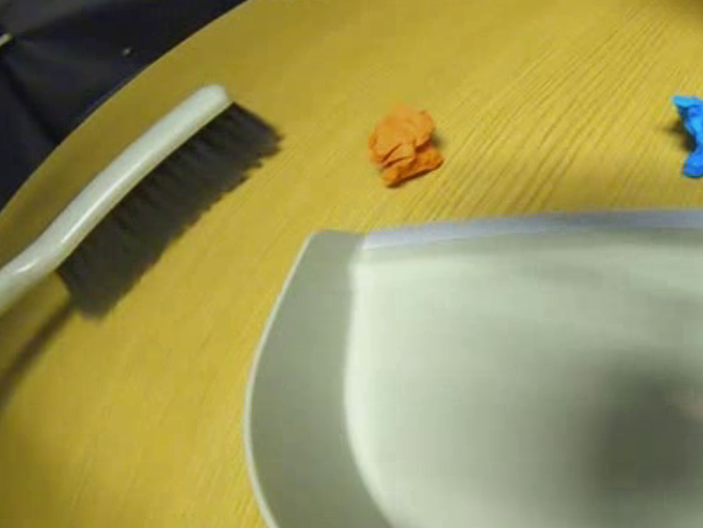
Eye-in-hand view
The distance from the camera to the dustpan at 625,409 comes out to one hundred forty millimetres.
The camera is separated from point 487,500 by one hundred forty-three millimetres.
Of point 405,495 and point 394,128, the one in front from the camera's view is point 405,495.
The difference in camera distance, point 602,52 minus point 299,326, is ninety-nine millimetres.
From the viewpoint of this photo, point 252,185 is three hundred five millimetres away.
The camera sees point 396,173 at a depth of two hundred forty-eight millimetres.
